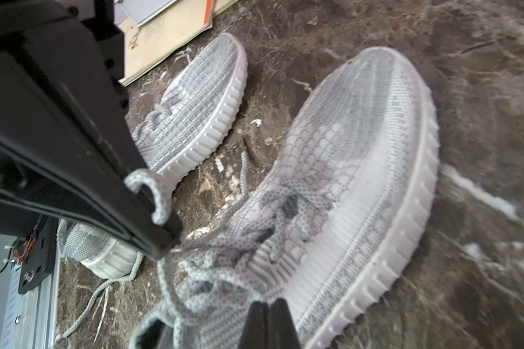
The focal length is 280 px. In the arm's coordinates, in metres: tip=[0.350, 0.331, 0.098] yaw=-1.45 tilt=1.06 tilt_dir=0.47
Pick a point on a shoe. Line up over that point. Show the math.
Shoe: at (317, 244)
Where the gripper would land: (317, 318)
Error right in the picture ≈ 0.005 m
Error up in the picture ≈ 0.030 m
Picture right, in the arm's axes = (cos(yaw), sin(yaw)) = (cos(-1.45), sin(-1.45)) = (0.121, -0.993)
Picture up, in the arm's axes = (-sin(yaw), cos(yaw)) = (0.993, 0.121)
Move = error right · picture right + error up · picture up = 0.005 · (0.121, -0.993) + 0.030 · (0.993, 0.121) = (0.030, -0.001) m
New position = tip + move = (0.350, 0.331) + (0.030, -0.001) = (0.380, 0.330) m
Distance to move = √(0.030² + (-0.001)²) = 0.030 m
Already lined up (within 0.02 m)? 0.030 ≥ 0.02, so no
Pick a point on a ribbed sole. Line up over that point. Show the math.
Ribbed sole: at (386, 265)
Where the gripper would land: (317, 318)
Error right in the picture ≈ 0.034 m
Error up in the picture ≈ 0.021 m
Picture right, in the arm's axes = (cos(yaw), sin(yaw)) = (cos(-1.45), sin(-1.45)) = (0.121, -0.993)
Picture up, in the arm's axes = (-sin(yaw), cos(yaw)) = (0.993, 0.121)
Move = error right · picture right + error up · picture up = 0.034 · (0.121, -0.993) + 0.021 · (0.993, 0.121) = (0.025, -0.031) m
New position = tip + move = (0.350, 0.331) + (0.025, -0.031) = (0.375, 0.300) m
Distance to move = √(0.025² + (-0.031)²) = 0.040 m
Already lined up (within 0.02 m)? 0.040 ≥ 0.02, so no
